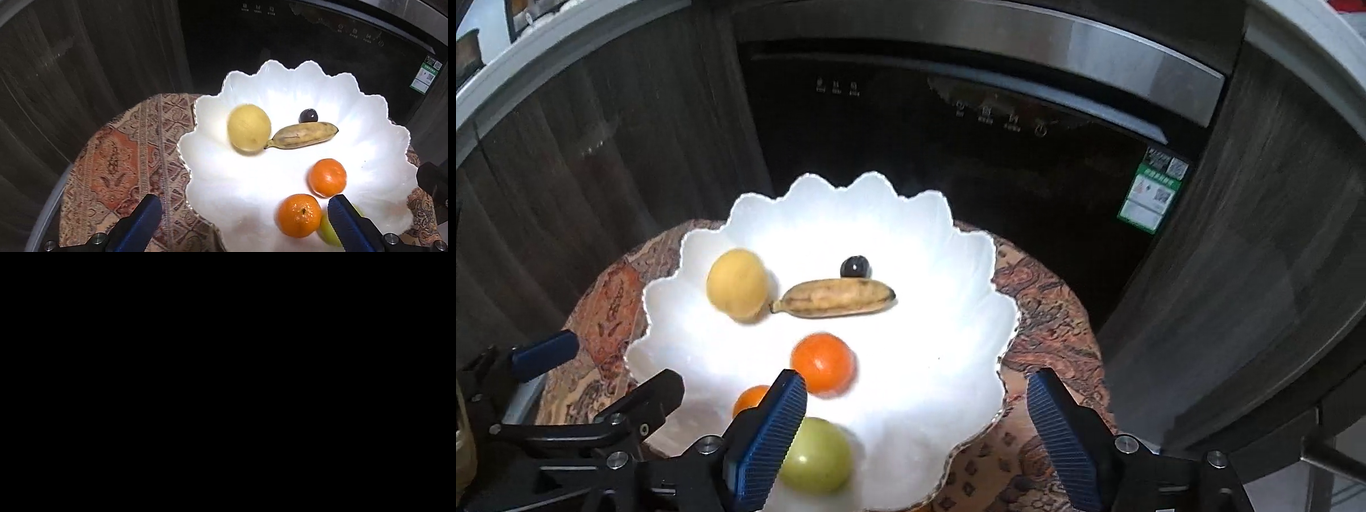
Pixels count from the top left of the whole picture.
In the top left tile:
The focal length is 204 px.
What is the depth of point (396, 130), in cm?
22.3
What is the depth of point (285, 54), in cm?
40.4
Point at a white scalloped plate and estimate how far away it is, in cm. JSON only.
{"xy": [248, 175], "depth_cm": 24.9}
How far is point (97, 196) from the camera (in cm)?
22.9
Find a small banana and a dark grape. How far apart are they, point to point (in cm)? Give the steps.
Small banana: at (304, 136), depth ≈ 25.4 cm
Dark grape: at (309, 116), depth ≈ 27.6 cm
Difference across the image ≈ 3.2 cm
Depth difference = 27.6 − 25.4 = 2.2 cm
Straight-line distance = √(difference across the image² + depth difference²) = √(3.2² + 2.2²) = 3.9 cm
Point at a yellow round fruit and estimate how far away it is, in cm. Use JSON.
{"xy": [249, 128], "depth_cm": 22.8}
